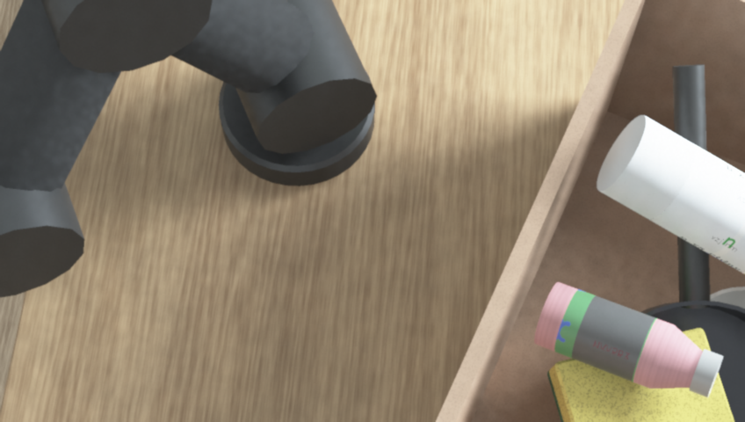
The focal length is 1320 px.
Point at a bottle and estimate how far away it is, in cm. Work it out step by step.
Pixel: (624, 342)
Edge pixels: (542, 311), (715, 376)
Span in pixels = √((715 − 542)² + (376 − 311)²) = 185 px
True span ≈ 12.1 cm
Distance from the camera = focal length × true span ÷ span in pixels = 1320 × 12.1 ÷ 185 = 86.3 cm
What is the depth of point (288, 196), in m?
1.141
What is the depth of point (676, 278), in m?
1.108
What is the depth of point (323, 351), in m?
1.083
